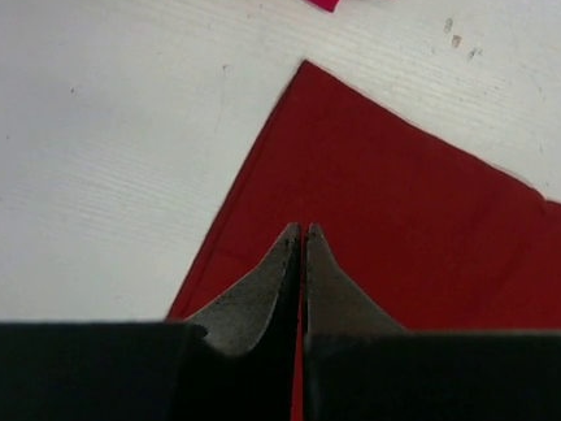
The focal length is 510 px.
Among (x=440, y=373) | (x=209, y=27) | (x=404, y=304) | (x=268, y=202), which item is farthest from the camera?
(x=404, y=304)

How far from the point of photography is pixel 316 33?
0.294 meters

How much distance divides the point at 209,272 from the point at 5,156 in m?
0.136

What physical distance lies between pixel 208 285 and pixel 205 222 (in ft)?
0.137

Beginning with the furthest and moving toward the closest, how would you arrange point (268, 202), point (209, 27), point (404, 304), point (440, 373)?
point (404, 304) > point (268, 202) > point (209, 27) > point (440, 373)

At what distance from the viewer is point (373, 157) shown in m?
0.321

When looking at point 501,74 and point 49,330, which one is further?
point 501,74

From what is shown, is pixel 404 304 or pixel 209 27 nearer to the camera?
pixel 209 27

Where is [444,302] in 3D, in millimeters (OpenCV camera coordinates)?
(117, 65, 357)

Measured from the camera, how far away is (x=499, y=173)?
1.084 feet

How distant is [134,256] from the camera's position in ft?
1.073

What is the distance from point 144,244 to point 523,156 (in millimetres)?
256

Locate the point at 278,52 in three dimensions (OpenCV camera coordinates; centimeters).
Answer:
(-0.1, -9.4, 29.6)

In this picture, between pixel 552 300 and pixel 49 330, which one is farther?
pixel 552 300

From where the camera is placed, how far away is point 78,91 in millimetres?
294

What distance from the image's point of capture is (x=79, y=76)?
29.2 cm

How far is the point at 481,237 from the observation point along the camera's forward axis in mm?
344

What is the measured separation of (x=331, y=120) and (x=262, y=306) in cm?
23.3

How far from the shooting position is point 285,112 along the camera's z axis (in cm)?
30.7

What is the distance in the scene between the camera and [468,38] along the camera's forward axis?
30.2 centimetres

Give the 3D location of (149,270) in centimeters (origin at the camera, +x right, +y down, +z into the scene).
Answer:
(-8.2, 3.8, 33.1)

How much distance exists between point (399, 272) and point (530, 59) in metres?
0.166

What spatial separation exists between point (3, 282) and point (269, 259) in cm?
26.5
